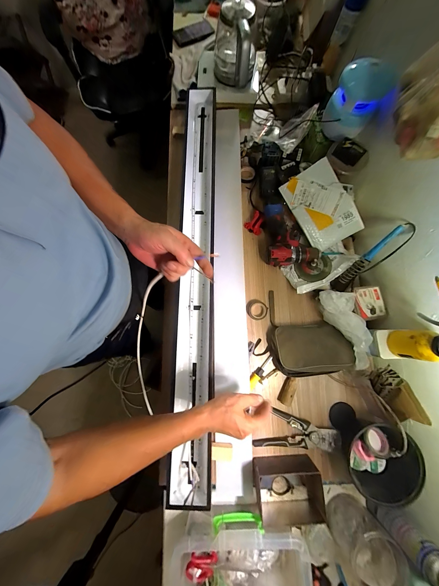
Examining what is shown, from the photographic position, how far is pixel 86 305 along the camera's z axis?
30.9cm

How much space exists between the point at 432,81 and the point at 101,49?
154.9cm

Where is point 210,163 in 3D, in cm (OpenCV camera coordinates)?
(-3.0, -41.6, 64.7)

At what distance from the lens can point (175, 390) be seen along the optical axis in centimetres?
54.3

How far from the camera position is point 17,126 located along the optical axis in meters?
0.203

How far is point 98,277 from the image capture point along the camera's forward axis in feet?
1.033

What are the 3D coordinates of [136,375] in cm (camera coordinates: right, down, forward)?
(-50.1, 49.3, 123.9)

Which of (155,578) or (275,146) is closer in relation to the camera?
(275,146)

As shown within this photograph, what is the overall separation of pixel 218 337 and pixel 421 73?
0.710 metres

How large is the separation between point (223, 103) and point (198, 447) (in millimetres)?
1087

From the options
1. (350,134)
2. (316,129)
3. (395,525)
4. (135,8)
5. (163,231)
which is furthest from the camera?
(135,8)

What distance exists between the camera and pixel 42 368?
27.2 cm

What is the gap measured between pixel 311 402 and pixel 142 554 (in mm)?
1520

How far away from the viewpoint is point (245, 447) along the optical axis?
548 mm

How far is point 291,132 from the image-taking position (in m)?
0.640

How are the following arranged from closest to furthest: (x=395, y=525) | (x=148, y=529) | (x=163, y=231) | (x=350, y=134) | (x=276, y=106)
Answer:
(x=163, y=231)
(x=395, y=525)
(x=350, y=134)
(x=276, y=106)
(x=148, y=529)

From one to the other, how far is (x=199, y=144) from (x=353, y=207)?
52.3cm

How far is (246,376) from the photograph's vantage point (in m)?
0.568

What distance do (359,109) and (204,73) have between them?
535 mm

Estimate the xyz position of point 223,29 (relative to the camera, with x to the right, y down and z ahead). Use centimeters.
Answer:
(1.3, -82.7, 62.0)

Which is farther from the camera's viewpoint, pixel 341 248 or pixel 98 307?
pixel 341 248

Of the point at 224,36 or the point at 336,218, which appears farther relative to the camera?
the point at 224,36

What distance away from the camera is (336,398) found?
58.2 centimetres
